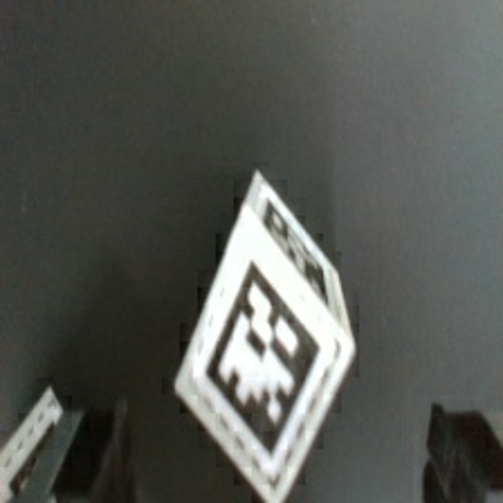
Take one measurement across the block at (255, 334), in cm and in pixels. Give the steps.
Real span: about 3.4 cm
Edges: (202, 314), (346, 370)
Span in the image = sqrt((346 - 202)^2 + (370 - 314)^2) = 155 px
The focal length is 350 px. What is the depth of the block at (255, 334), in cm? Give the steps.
Depth = focal length * real span / span in the image = 350 * 3.4 / 155 = 7.7 cm
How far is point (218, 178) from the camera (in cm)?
10.8
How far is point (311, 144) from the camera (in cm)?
10.4
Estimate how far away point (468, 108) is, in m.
0.098
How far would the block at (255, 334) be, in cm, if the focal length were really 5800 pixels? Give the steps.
Depth = focal length * real span / span in the image = 5800 * 3.4 / 155 = 127.2 cm
